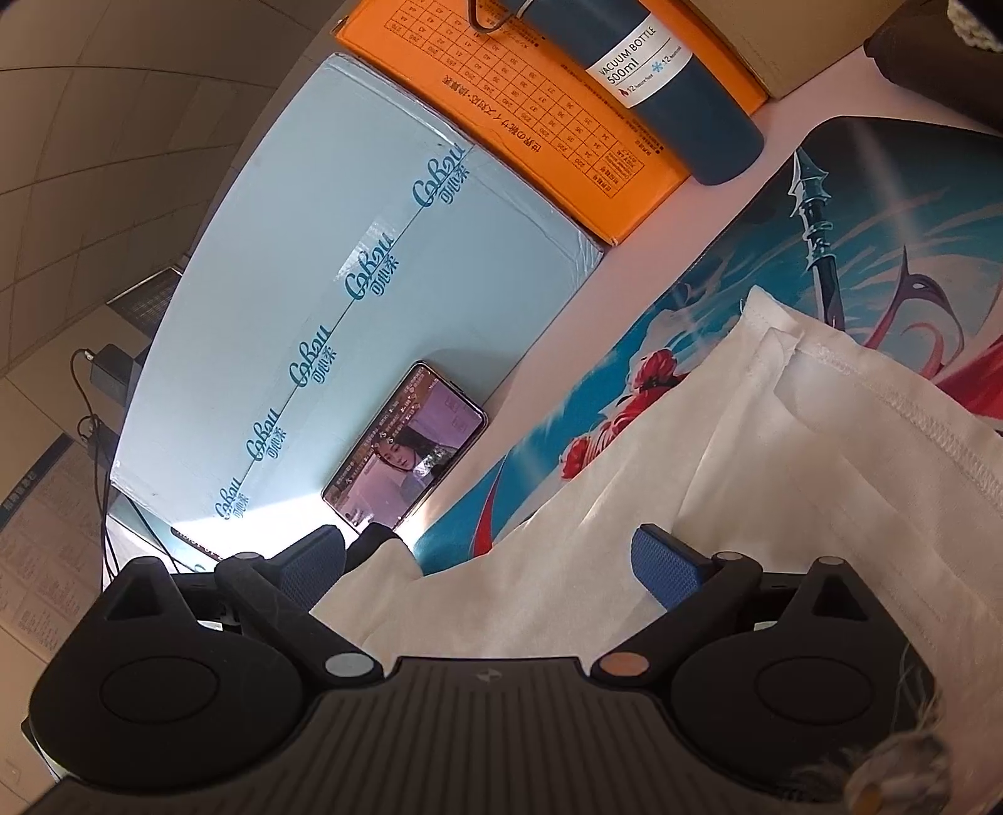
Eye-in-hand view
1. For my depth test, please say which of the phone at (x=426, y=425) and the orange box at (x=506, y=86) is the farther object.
phone
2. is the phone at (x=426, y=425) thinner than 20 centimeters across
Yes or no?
Yes.
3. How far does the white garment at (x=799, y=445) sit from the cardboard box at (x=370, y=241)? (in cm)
31.2
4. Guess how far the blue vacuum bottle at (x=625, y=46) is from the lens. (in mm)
208
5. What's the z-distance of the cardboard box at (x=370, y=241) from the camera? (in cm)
33.0
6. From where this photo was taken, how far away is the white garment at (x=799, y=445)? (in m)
0.123
